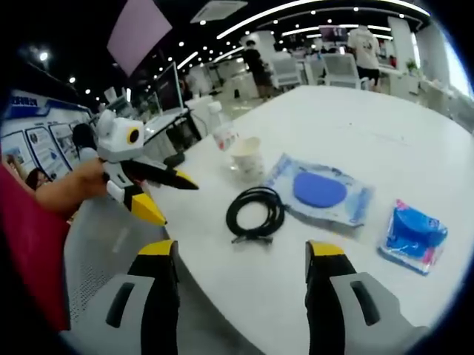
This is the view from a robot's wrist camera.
After rotating the photo 90 degrees counterclockwise, is the blue disc seen at (318,191) higher or lower than the cup seen at (244,151)? higher
If this photo were rotated 90 degrees clockwise, would the cup seen at (244,151) end up above or below the blue disc seen at (318,191)? above
